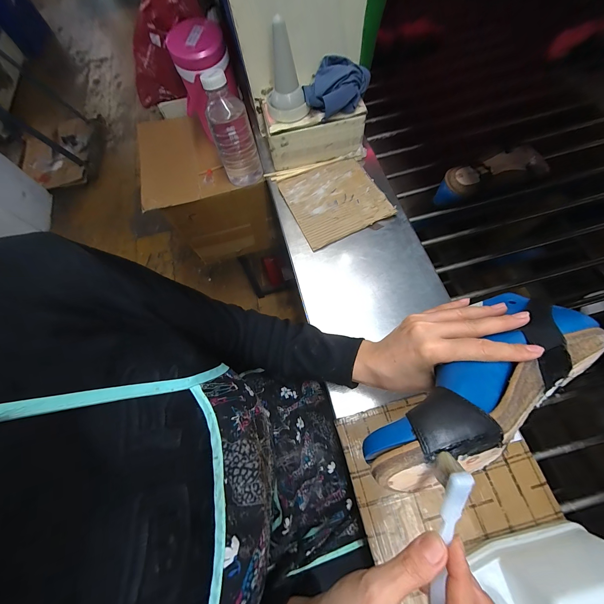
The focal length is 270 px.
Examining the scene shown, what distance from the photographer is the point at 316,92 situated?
0.503 m

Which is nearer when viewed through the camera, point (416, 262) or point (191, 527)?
point (191, 527)

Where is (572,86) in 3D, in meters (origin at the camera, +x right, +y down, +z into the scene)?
(0.706, -0.564, 0.702)

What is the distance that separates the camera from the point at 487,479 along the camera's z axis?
0.344 m

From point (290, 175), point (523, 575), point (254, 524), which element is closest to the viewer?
point (254, 524)

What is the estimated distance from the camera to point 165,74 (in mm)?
718

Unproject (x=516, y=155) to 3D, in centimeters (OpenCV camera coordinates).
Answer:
(43.2, -29.6, 54.1)

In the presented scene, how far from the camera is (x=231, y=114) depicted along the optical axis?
0.563 metres

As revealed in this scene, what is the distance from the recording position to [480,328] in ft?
0.792

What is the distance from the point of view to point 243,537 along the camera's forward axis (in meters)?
0.194

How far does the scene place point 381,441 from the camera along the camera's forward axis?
20.0 centimetres

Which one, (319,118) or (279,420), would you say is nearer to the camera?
(279,420)

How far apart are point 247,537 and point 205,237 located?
78.6 cm

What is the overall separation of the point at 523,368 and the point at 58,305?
32.2 centimetres

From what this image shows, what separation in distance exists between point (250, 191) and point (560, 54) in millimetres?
896

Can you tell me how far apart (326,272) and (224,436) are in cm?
33.7

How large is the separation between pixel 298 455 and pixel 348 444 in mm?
71

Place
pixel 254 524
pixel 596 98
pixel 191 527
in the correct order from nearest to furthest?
pixel 191 527 < pixel 254 524 < pixel 596 98

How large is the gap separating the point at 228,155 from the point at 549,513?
83.0 cm

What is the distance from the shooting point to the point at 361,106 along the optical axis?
19.97 inches

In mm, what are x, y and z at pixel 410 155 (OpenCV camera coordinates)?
(257, -349, 638)

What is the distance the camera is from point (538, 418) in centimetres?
62.8

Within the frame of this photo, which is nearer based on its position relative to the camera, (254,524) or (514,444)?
(254,524)
